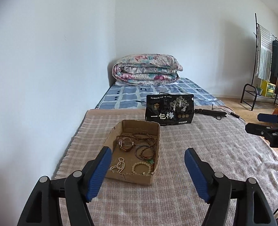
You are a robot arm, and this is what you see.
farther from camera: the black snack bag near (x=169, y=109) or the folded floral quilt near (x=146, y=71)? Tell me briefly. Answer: Looks like the folded floral quilt.
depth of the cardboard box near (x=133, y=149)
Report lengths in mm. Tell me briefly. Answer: Approximately 451 mm.
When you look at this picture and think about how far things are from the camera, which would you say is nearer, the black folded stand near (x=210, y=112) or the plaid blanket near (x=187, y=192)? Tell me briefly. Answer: Should be the plaid blanket.
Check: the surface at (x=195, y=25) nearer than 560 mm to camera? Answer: no
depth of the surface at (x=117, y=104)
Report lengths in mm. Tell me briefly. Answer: 870 mm from the camera.
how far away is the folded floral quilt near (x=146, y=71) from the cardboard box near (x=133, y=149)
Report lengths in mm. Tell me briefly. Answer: Somewhere around 987 mm.
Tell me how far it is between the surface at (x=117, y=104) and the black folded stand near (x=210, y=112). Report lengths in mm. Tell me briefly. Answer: Somewhere around 618 mm.
